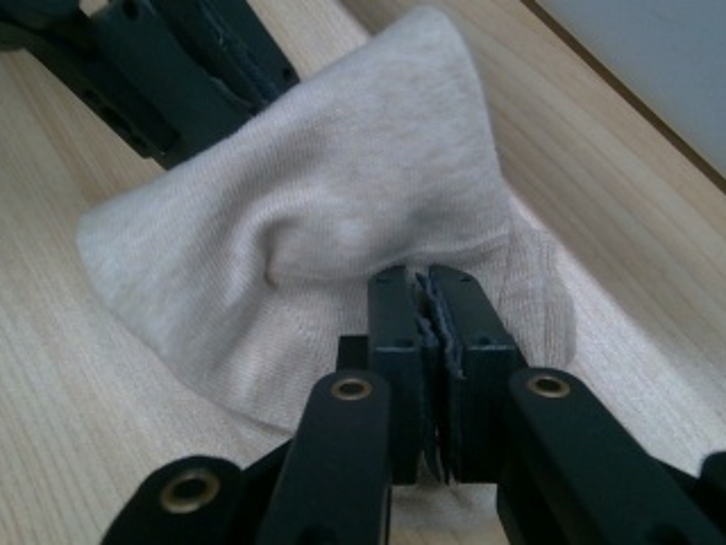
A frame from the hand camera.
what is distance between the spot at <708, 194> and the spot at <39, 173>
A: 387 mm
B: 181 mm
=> B
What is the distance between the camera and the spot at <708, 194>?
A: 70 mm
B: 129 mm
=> B
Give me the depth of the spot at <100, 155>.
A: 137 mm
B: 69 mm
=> A
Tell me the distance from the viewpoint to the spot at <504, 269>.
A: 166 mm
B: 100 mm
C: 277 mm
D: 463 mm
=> B
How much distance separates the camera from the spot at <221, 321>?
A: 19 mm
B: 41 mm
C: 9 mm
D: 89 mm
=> D
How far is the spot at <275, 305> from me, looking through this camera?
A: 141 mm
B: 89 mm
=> B
